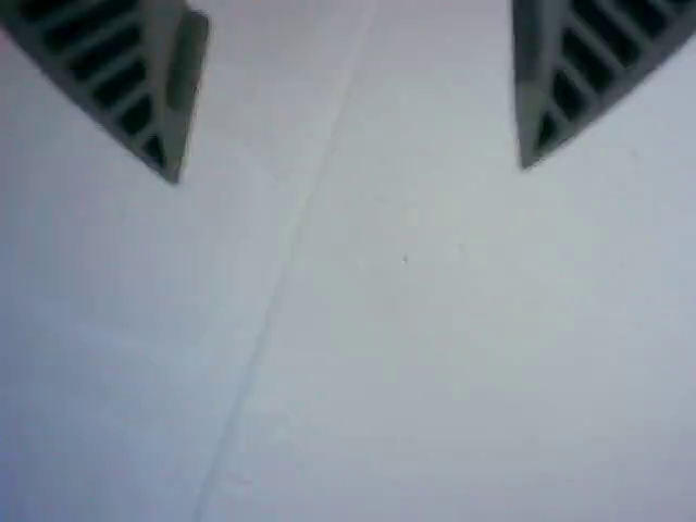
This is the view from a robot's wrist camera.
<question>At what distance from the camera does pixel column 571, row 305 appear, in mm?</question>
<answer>250</answer>
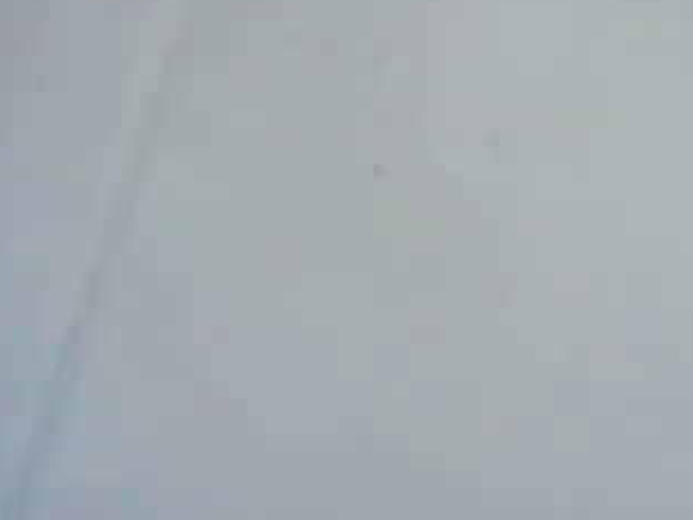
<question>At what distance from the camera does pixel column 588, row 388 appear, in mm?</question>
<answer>268</answer>
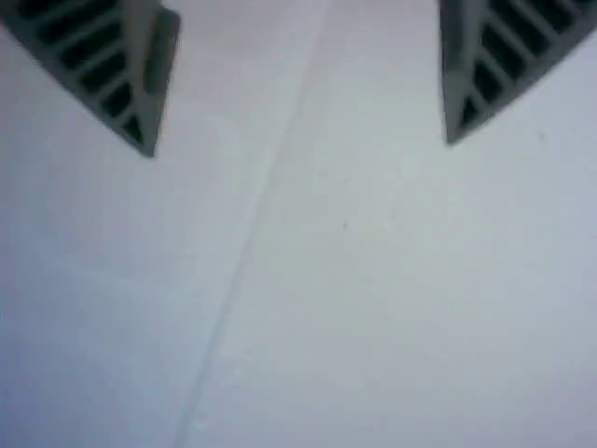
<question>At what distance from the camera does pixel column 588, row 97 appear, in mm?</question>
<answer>237</answer>
